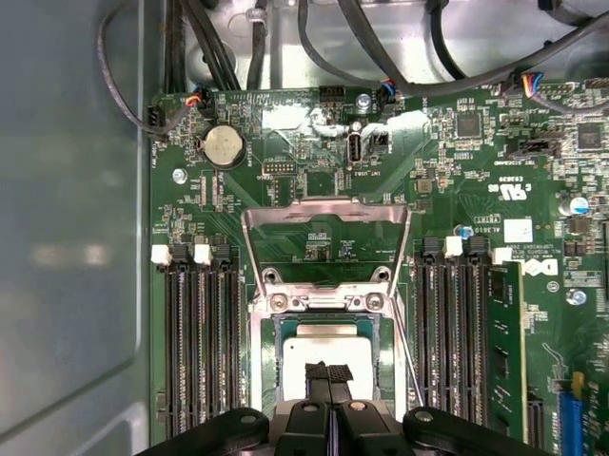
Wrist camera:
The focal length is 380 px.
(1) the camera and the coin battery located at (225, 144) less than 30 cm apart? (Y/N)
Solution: Y.
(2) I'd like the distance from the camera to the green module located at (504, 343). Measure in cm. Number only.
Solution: 16.2
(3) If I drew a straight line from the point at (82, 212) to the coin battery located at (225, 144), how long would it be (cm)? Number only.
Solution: 7.3
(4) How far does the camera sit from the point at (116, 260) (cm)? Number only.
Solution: 16.9
